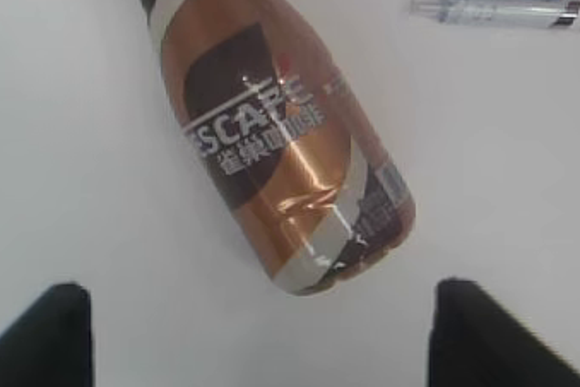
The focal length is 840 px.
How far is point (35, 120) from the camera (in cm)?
31.7
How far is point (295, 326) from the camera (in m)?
0.33
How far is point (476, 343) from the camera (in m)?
0.10
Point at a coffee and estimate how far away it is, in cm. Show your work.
Pixel: (254, 132)
Endpoints: (166, 93), (300, 15)
Size in pixels = sqrt((300 - 166)^2 + (93 - 15)^2) = 155 px
True size ≈ 5.2 cm
Depth = focal length * true size / size in pixels = 840 * 5.2 / 155 = 28.2 cm
